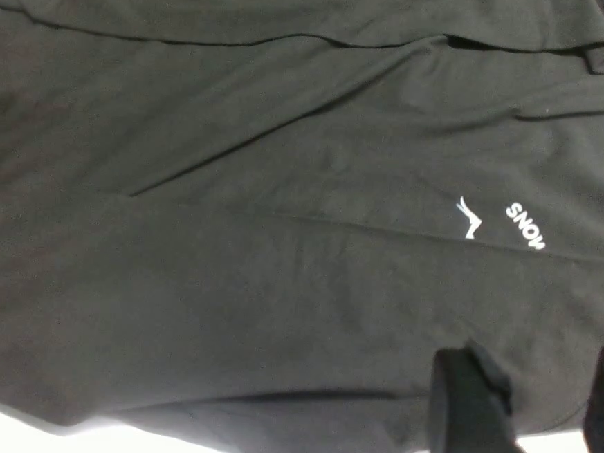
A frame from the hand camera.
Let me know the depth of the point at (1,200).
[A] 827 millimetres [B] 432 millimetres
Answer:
B
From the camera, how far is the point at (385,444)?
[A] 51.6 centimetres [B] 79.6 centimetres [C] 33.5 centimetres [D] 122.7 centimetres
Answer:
C
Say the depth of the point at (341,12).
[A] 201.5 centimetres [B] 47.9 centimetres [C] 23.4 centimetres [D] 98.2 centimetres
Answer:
B
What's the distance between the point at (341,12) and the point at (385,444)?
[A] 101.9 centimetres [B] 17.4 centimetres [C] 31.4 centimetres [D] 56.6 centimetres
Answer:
C
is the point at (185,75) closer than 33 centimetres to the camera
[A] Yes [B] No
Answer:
B
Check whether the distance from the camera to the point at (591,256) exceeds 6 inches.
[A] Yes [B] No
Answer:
A
